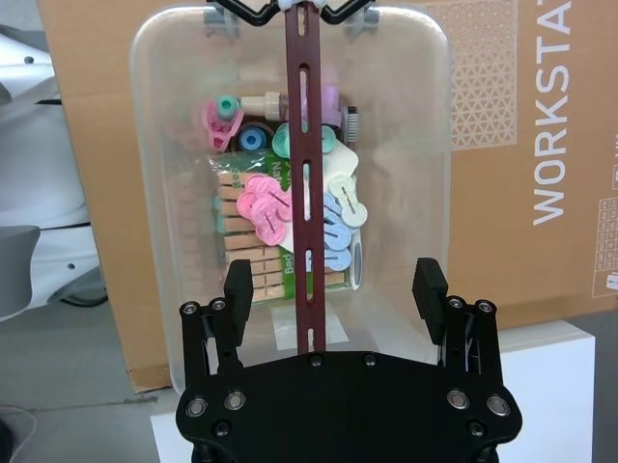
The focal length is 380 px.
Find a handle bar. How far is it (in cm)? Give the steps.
Pixel: (307, 145)
Opposite edges: (292, 178), (322, 177)
Size in the image = sqrt((322 - 292)**2 + (178 - 177)**2) = 30 px
True size ~ 1.6 cm
Distance = focal length * true size / size in the image = 380 * 1.6 / 30 = 20.3 cm
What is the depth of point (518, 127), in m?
0.41
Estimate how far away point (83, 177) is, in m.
0.36
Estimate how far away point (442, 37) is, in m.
0.22
